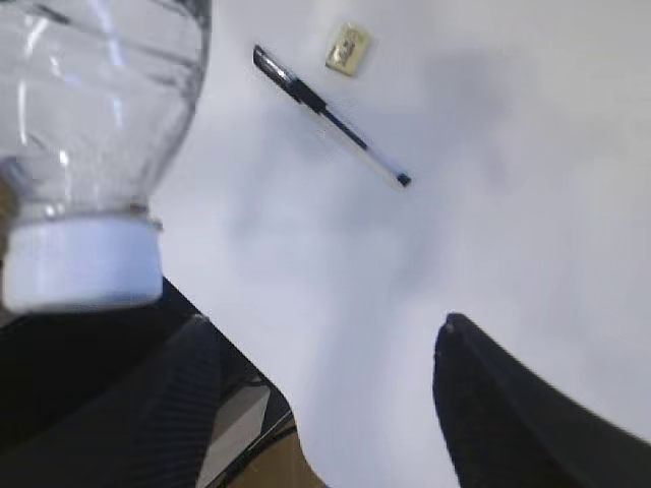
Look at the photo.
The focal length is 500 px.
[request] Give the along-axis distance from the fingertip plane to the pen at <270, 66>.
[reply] 0.282 meters.
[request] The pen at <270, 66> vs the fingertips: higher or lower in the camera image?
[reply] Higher.
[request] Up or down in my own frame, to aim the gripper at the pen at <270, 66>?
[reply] Up.
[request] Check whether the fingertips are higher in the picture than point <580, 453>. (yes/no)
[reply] Yes.
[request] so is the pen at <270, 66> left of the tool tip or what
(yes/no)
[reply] Yes.
